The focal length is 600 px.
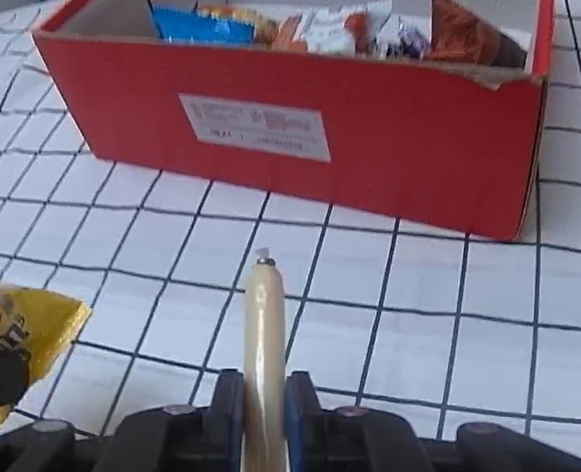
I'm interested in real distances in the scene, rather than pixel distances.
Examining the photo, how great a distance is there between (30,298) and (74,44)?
16.8cm

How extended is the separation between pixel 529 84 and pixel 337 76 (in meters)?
0.082

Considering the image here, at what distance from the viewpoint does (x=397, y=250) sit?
1.011ft

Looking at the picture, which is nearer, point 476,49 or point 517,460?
point 517,460

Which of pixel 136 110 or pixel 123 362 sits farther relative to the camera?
pixel 136 110

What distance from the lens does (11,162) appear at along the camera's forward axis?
42.1 centimetres

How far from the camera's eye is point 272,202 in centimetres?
34.6

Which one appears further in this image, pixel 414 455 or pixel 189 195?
pixel 189 195

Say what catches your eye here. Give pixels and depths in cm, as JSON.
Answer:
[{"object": "thin beige sausage stick", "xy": [264, 341], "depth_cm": 15.1}, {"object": "open red cardboard box", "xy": [302, 125], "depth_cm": 28.6}]

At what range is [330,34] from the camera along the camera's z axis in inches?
13.08

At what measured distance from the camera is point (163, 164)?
1.214 ft

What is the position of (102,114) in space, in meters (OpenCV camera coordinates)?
(-0.116, -0.076, 0.352)

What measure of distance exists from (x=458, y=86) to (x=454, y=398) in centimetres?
13.4

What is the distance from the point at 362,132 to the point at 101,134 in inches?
7.25

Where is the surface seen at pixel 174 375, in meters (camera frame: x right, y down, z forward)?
(-0.056, 0.068, 0.283)

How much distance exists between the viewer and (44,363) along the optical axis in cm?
20.1

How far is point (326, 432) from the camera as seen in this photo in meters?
0.099

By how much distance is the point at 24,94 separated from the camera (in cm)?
47.7
